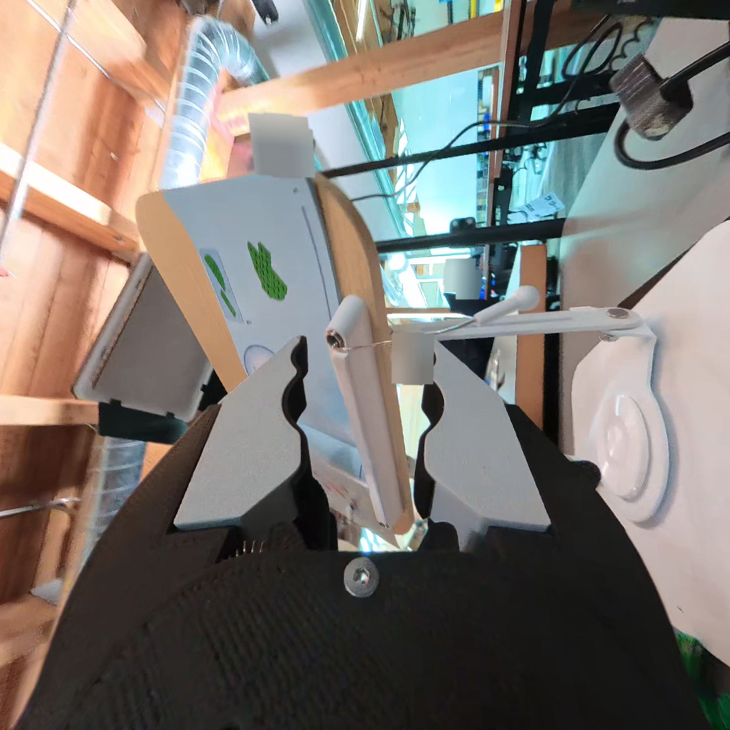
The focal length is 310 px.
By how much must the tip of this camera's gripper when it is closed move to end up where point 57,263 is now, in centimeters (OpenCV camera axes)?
(-204.1, -66.3, 188.4)

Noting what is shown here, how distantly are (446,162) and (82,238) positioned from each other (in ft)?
14.298

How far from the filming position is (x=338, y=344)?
16.3cm

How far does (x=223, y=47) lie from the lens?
221.9 centimetres

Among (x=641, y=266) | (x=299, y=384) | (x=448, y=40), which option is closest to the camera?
(x=299, y=384)

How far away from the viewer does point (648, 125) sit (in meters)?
0.134

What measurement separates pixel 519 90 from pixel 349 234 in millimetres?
1944

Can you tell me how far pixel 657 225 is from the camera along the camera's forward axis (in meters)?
0.181

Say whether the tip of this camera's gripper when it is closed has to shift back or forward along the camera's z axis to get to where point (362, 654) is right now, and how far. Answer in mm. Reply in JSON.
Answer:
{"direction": "back", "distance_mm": 111}

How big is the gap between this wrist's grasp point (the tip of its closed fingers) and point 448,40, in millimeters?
2658

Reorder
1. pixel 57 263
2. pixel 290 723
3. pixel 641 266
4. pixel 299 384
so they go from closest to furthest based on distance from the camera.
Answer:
pixel 290 723 → pixel 299 384 → pixel 641 266 → pixel 57 263

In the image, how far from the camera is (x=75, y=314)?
2.135 m

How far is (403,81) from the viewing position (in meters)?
2.069

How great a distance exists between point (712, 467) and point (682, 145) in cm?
16.5

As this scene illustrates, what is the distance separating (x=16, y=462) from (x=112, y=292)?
4.148 ft

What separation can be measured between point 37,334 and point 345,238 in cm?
275.5

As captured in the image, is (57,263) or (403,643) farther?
(57,263)

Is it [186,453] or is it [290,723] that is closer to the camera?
[290,723]

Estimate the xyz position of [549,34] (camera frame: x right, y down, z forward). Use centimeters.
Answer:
(104.3, -186.9, 173.4)

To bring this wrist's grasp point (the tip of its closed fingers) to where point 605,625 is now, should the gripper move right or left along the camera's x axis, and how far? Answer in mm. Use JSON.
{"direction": "right", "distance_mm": 38}

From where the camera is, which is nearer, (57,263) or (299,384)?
(299,384)

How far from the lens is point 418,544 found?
1.077 meters

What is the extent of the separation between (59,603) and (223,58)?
386.1cm

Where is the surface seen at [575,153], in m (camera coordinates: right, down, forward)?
(2.018, -2.029, 2.942)

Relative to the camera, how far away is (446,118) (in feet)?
12.496

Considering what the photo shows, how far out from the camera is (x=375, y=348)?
176 mm

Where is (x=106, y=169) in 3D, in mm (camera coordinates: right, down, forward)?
(-1922, -1450, 2275)
